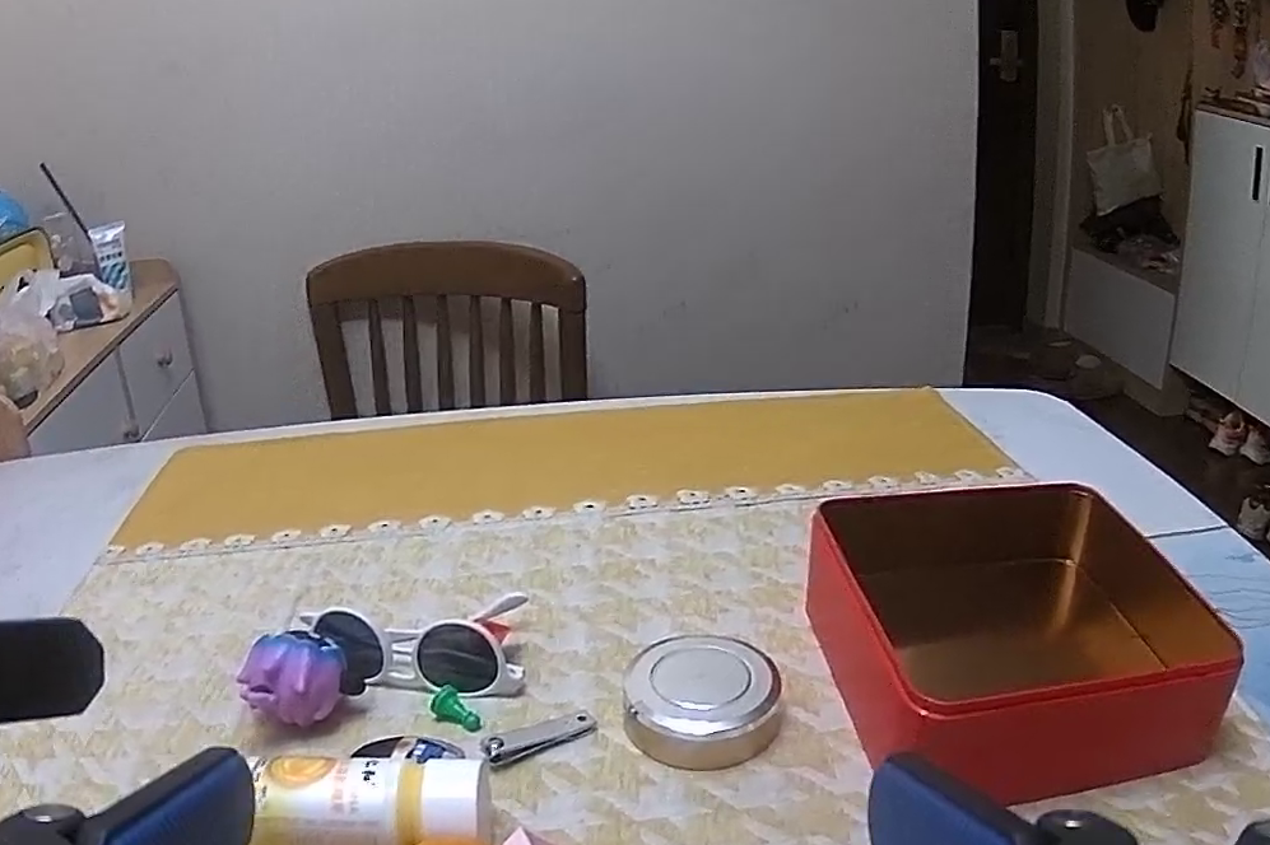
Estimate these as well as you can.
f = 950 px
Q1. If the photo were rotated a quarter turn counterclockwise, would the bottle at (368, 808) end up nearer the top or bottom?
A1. bottom

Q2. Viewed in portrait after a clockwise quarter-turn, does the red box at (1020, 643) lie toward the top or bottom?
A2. bottom

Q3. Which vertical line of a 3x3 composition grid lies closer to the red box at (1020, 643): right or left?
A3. right

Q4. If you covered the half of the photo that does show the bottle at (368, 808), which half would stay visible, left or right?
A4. right

